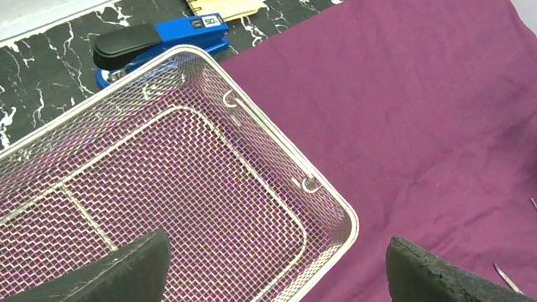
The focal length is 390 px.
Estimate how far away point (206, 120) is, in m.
0.423
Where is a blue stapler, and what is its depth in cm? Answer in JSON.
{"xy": [121, 50], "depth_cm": 37.0}
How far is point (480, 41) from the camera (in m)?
0.557
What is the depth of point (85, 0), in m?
0.435
